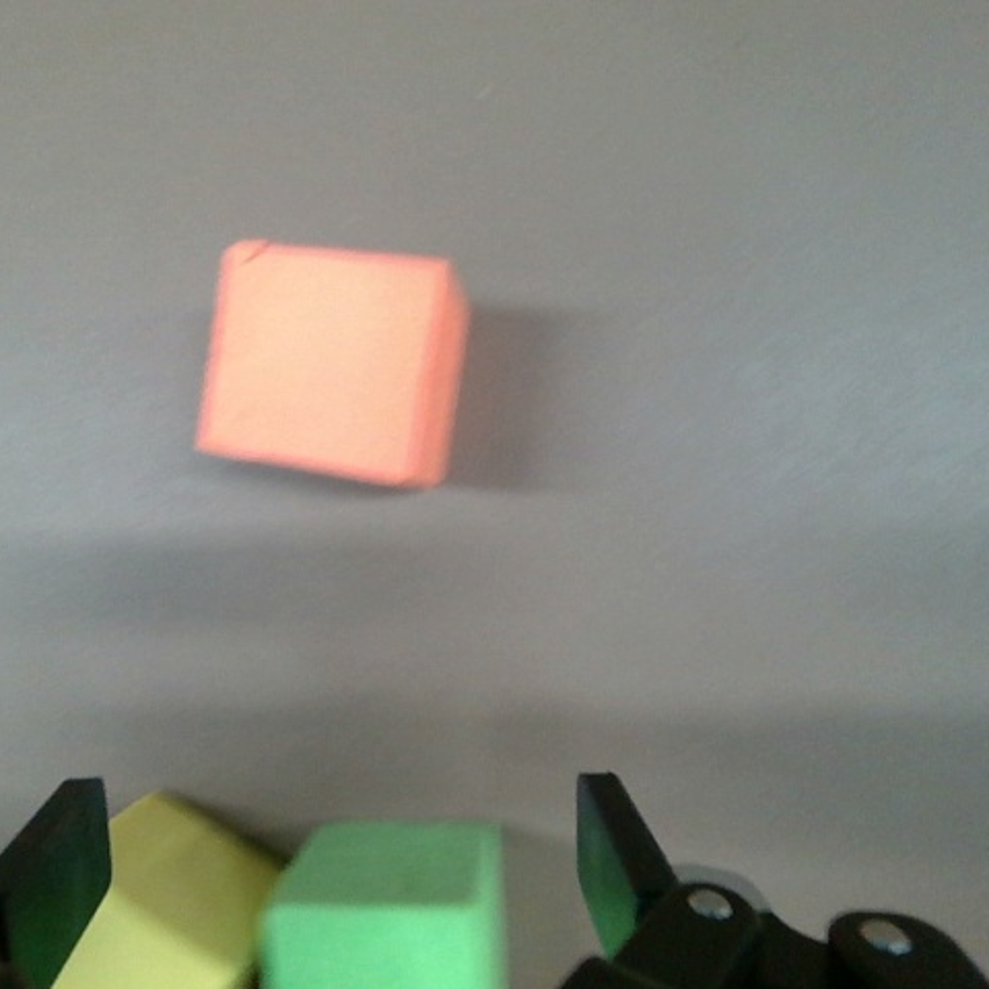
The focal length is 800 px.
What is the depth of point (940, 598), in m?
0.238
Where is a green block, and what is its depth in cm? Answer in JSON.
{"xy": [384, 905], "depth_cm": 21.4}
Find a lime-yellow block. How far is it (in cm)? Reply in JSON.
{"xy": [174, 922], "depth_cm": 23.2}
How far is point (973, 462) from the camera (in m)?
0.236
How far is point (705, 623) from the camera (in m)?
0.252
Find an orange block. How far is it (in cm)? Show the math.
Position in the image: (338, 345)
Edge pixels: (319, 471), (350, 253)
Apparent size = sqrt((350 - 319)**2 + (471 - 253)**2) = 220 px
Real size ~ 5.9 cm
Distance = focal length * real size / apparent size = 800 * 5.9 / 220 = 21.5 cm
